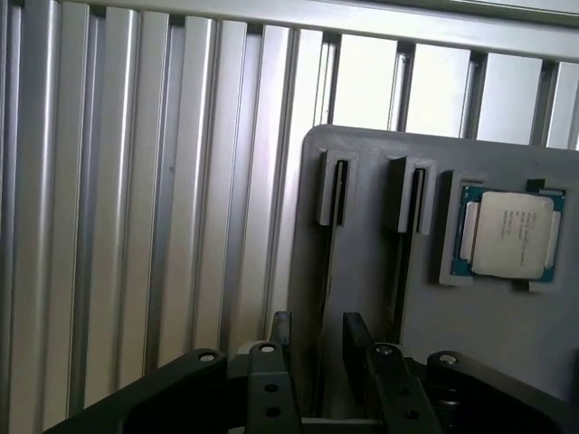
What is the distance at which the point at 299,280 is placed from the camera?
0.19m

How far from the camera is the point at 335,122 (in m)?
0.19

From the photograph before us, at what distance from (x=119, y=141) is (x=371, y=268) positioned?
0.15 m

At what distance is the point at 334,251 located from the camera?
187 mm

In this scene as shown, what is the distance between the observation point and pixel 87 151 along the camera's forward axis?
187mm

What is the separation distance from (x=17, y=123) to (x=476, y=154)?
0.790 feet

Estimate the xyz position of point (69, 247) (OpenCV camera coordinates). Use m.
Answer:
(-0.118, 0.014, 0.190)

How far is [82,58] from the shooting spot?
18.2 centimetres

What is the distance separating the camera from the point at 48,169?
0.19 metres

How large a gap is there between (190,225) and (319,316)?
0.278 feet

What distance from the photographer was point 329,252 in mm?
180

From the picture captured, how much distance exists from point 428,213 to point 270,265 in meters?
0.08

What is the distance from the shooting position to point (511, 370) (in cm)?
19.5

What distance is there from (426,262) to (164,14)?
18.8 centimetres

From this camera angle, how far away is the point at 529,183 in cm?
18.5

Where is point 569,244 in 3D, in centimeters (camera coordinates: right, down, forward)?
(15.2, 1.3, 19.0)

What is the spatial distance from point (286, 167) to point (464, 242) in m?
0.10

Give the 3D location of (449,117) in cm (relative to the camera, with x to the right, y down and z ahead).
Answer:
(8.6, -5.6, 19.1)
